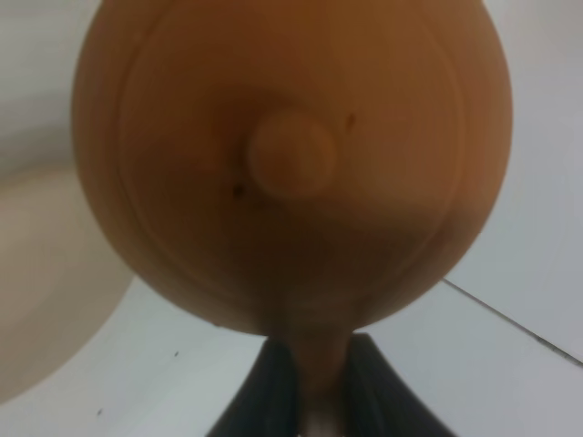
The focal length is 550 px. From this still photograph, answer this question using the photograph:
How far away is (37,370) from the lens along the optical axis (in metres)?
0.238

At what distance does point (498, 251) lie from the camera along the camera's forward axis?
455 millimetres

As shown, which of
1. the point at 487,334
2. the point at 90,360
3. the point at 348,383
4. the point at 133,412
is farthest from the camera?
the point at 487,334

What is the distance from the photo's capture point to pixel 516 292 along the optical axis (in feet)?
1.504

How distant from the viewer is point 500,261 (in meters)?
0.457

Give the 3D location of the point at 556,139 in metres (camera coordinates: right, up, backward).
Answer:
(0.193, 0.060, -0.401)

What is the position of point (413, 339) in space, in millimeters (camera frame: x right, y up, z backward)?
(120, -114, -534)

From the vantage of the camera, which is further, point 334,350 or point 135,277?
point 135,277

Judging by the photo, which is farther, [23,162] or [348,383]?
[23,162]

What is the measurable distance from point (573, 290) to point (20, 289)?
391mm

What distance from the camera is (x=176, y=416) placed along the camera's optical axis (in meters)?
0.434

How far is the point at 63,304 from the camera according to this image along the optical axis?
23.3 centimetres

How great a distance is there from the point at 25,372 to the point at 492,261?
0.363 m

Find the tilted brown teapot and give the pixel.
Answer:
(291,165)

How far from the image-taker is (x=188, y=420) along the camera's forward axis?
1.518 ft

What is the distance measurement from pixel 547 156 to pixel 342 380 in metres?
0.363

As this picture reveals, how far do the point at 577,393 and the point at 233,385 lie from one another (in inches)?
11.69

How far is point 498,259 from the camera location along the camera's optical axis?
1.501 ft
